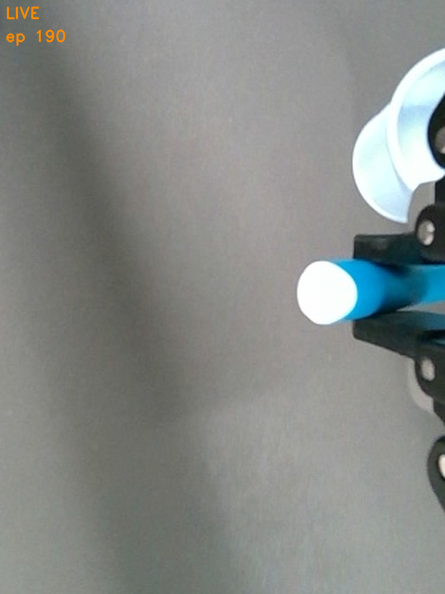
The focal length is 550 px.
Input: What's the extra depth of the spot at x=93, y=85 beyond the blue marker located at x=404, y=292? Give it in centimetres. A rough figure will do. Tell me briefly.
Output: Approximately 23 cm.
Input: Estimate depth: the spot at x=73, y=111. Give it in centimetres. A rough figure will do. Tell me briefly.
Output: Depth: 39 cm.
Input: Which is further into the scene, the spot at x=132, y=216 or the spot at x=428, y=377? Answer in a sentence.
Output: The more distant is the spot at x=132, y=216.
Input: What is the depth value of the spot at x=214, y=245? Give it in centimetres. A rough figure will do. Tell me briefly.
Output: 39 cm from the camera.
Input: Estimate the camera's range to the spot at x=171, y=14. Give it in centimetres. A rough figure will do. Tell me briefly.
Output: Estimated at 38 cm.
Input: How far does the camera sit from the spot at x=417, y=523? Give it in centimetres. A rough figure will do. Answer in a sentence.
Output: Its depth is about 40 cm.
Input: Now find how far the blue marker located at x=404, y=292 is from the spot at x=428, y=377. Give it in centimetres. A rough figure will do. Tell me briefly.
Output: Looks like 4 cm.
